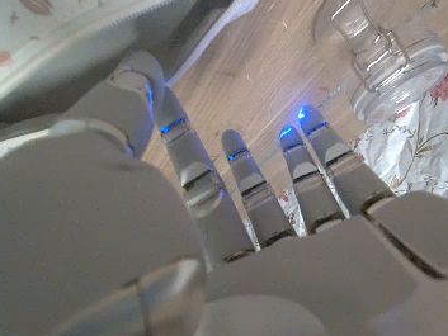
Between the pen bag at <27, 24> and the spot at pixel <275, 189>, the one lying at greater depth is the spot at pixel <275, 189>.
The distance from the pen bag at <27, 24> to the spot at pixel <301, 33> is 0.189 m.
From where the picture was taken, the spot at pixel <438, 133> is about 0.470 m away.
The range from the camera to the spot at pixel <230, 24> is 0.204 m.
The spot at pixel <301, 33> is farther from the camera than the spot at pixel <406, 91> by 0.043 m.
